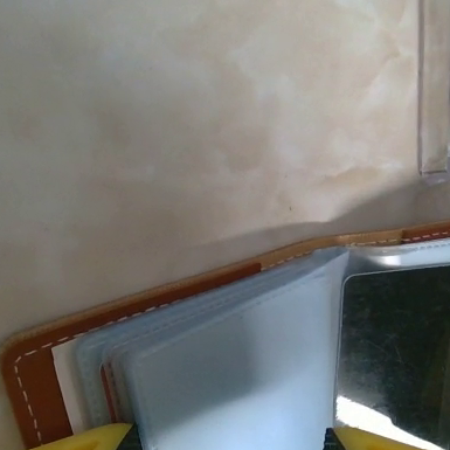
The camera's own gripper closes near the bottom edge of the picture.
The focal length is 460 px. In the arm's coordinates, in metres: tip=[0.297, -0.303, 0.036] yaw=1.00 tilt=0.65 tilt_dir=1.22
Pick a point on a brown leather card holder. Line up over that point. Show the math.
Brown leather card holder: pixel (214, 282)
Where the gripper would land: (218, 433)
Error right in the picture ≈ 0.009 m
Error up in the picture ≈ 0.028 m
Picture right, in the arm's axes = (cos(yaw), sin(yaw)) = (cos(1.00), sin(1.00)) = (0.540, 0.841)
Picture up, in the arm's axes = (-sin(yaw), cos(yaw)) = (-0.841, 0.540)
Move = error right * picture right + error up * picture up = 0.009 * (0.540, 0.841) + 0.028 * (-0.841, 0.540) = (-0.019, 0.023) m
New position = tip + move = (0.297, -0.303) + (-0.019, 0.023) = (0.278, -0.280) m
Distance to move = sqrt((-0.019)^2 + 0.023^2) = 0.030 m
Lined up before moving (within 0.02 m)? 0.030 >= 0.02, so no
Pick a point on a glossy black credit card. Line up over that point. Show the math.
Glossy black credit card: pixel (424, 339)
Where the gripper would land: (218, 433)
Error right in the picture ≈ 0.063 m
Error up in the picture ≈ 0.007 m
Picture right, in the arm's axes = (cos(yaw), sin(yaw)) = (cos(1.00), sin(1.00)) = (0.540, 0.841)
Picture up, in the arm's axes = (-sin(yaw), cos(yaw)) = (-0.841, 0.540)
Move = error right * picture right + error up * picture up = 0.063 * (0.540, 0.841) + 0.007 * (-0.841, 0.540) = (0.028, 0.057) m
New position = tip + move = (0.297, -0.303) + (0.028, 0.057) = (0.325, -0.246) m
Distance to move = sqrt(0.028^2 + 0.057^2) = 0.064 m
Lined up before moving (within 0.02 m)? 0.064 >= 0.02, so no
